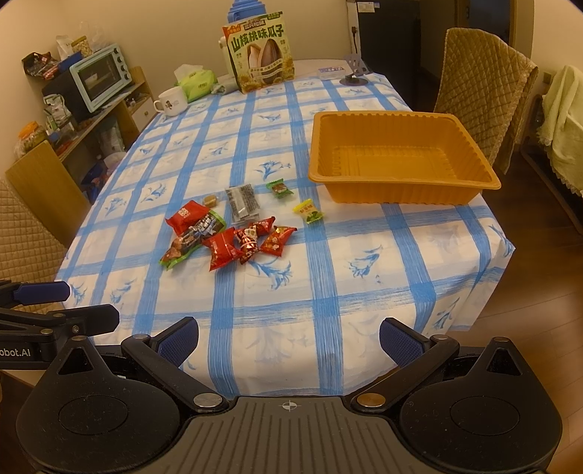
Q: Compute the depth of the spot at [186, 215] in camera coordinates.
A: Approx. 0.413 m.
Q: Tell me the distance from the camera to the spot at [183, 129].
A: Approx. 0.707 m.
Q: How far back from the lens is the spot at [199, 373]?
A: Approx. 0.279 m.
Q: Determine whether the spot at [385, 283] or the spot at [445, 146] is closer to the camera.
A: The spot at [385, 283].
